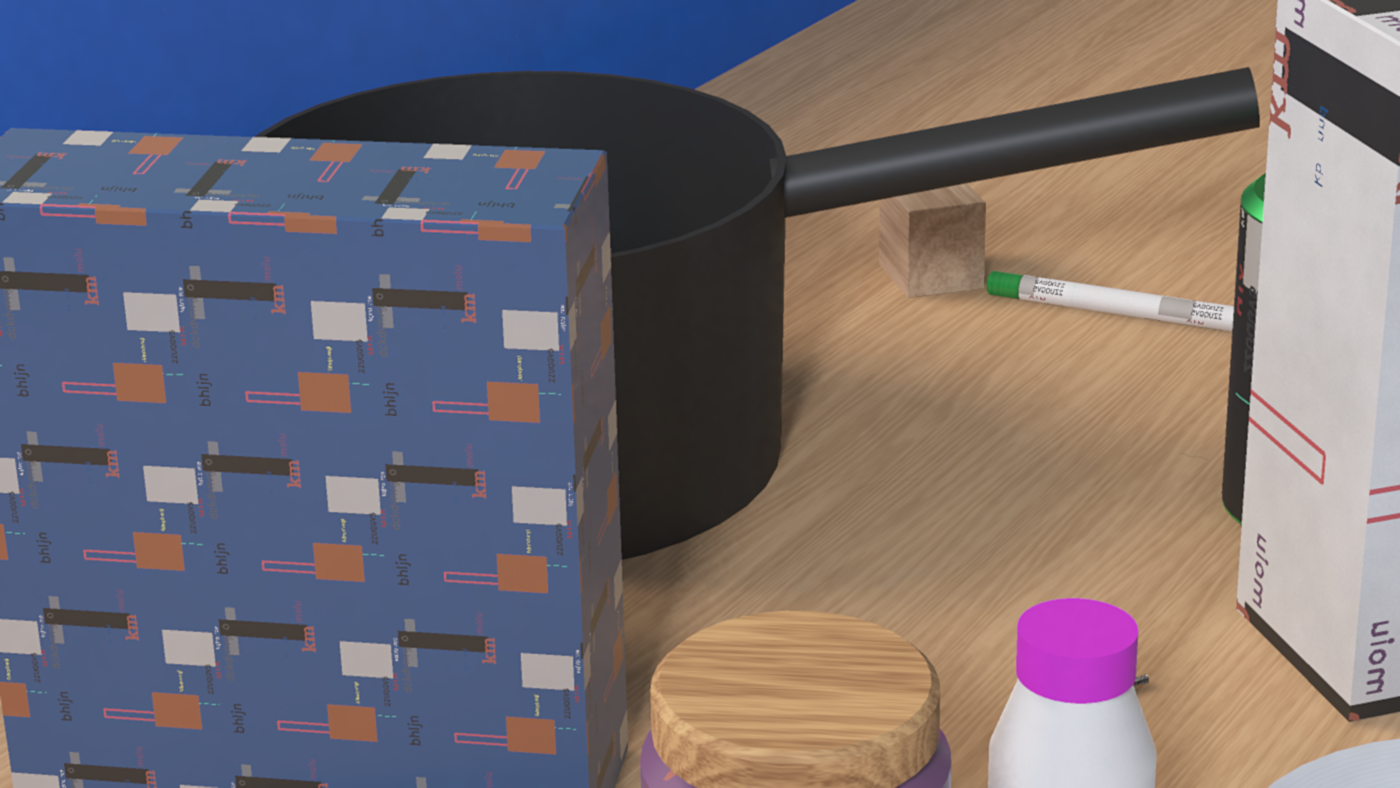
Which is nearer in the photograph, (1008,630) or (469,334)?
(469,334)

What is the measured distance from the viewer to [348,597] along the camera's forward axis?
808mm

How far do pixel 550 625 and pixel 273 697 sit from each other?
0.09 meters

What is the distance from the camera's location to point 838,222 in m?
1.27

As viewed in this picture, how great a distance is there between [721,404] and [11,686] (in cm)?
27.4

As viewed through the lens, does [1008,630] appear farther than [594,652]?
Yes

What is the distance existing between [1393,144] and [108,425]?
0.37 meters

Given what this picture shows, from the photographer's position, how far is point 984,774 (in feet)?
2.85

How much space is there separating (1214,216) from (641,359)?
401 mm

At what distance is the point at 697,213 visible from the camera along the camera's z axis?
1108mm

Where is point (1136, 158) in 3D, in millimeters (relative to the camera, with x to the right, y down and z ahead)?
(204, -110, 1340)

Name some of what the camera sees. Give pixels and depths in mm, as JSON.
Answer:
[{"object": "block", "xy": [934, 241], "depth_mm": 1189}]

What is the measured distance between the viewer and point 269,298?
77.2 centimetres

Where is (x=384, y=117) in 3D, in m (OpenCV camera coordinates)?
(-0.122, -0.106, 1.104)

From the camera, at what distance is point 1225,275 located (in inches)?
47.72

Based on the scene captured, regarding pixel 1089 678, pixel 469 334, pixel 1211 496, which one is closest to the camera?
pixel 1089 678

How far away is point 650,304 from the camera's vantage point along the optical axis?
958 millimetres

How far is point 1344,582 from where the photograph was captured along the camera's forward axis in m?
0.88
